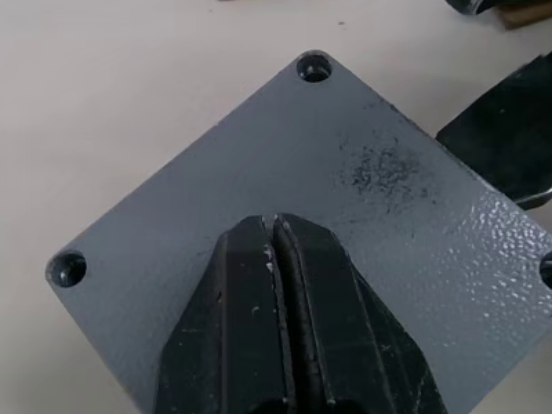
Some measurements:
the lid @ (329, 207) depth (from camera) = 0.108 meters.
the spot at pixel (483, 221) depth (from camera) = 0.106 meters.
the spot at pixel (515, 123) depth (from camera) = 0.129 meters.
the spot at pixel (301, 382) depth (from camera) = 0.064 meters.
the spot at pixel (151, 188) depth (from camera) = 0.111 meters.
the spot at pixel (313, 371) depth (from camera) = 0.063 meters.
